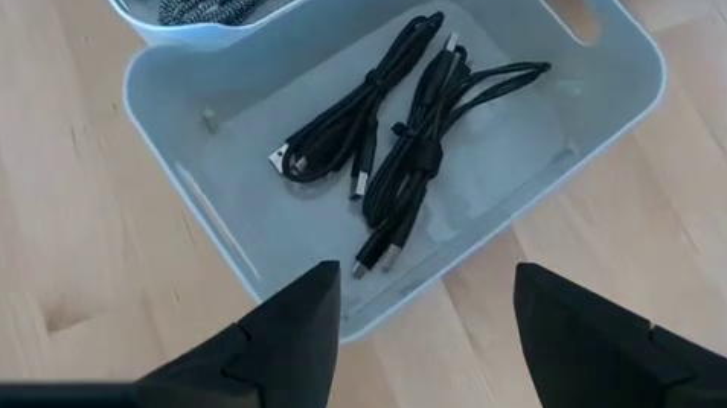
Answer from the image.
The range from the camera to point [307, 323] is 0.076 m.
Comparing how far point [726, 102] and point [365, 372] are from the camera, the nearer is point [365, 372].
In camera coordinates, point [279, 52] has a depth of 0.271 m.
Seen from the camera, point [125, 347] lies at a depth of 0.245 m.
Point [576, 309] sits 0.080 m from the camera.
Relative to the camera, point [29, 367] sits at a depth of 0.241 m.
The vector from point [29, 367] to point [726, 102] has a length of 0.410 m.
